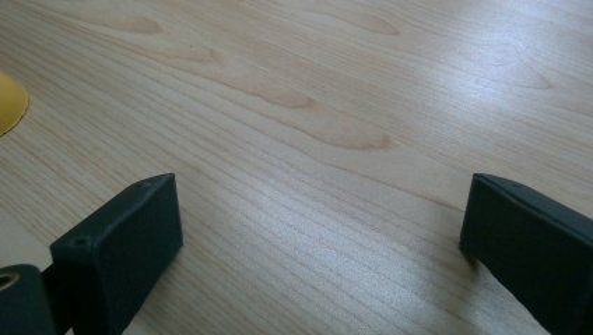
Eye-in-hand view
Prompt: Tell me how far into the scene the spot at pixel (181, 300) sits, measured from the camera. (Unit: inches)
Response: 3.5

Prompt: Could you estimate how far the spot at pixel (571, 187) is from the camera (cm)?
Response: 10.5

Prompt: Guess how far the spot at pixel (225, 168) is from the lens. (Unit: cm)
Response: 11.0

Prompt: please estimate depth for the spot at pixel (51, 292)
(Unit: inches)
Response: 2.2

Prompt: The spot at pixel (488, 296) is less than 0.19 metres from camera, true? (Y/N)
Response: Y

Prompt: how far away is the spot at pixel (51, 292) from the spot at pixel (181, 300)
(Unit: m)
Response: 0.040

